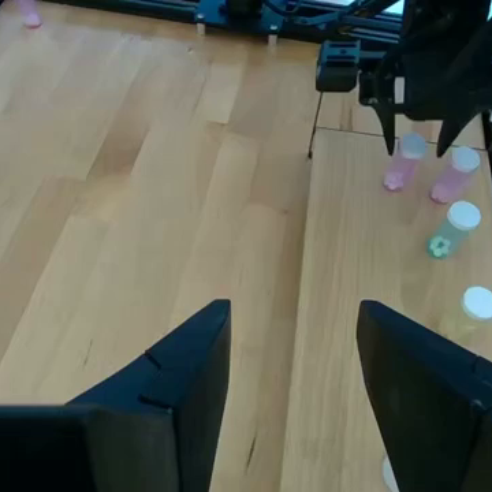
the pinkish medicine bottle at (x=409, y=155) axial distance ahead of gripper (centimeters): 32.4
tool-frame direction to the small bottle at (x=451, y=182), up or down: down
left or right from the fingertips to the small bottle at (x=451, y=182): right
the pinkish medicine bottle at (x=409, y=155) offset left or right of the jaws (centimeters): right: 13.4
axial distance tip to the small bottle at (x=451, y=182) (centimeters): 33.1
